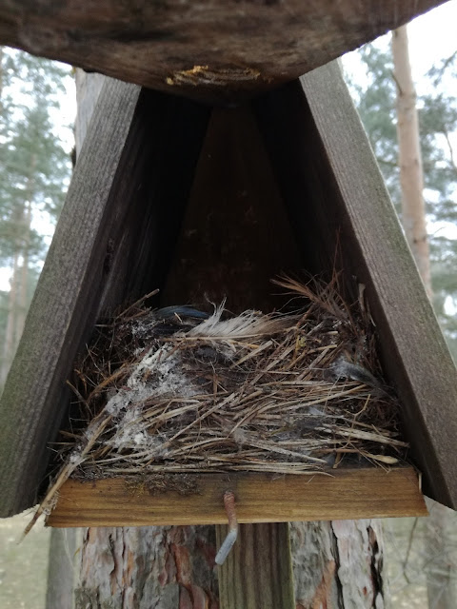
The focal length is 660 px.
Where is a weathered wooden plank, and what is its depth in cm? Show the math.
Location: (248, 499)
Edges: (53, 510), (419, 493)
Span in pixels = sqrt((419 - 53)**2 + (510 - 493)**2) = 366 px
Actual span ~ 14.5 cm
Depth = focal length * actual span / span in pixels = 660 * 14.5 / 366 = 26.1 cm
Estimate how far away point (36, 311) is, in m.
0.26
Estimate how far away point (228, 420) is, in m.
0.28
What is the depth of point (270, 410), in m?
0.28
